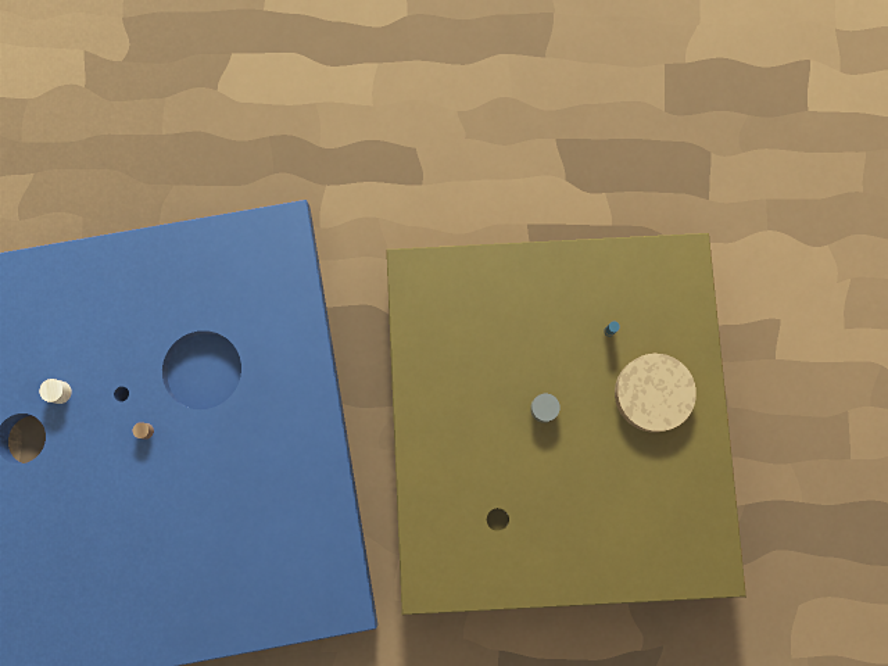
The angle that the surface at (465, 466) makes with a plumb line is 90°.
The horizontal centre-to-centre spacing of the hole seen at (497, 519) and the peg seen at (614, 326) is 10 centimetres.
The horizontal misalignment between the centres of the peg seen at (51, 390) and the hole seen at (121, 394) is 3 centimetres.
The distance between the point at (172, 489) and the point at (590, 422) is 19 centimetres.
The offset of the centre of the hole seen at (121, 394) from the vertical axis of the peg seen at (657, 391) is 24 centimetres.
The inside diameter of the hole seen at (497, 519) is 1 centimetre.
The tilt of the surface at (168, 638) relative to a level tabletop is 0°.
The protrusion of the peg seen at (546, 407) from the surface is 1 centimetre.
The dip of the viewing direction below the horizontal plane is 80°.
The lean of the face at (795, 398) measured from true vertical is 90°.
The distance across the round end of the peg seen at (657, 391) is 3 centimetres.
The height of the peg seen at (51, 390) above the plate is 1 centimetre.
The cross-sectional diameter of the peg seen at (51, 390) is 1 centimetre.
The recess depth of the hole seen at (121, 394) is 1 centimetre.
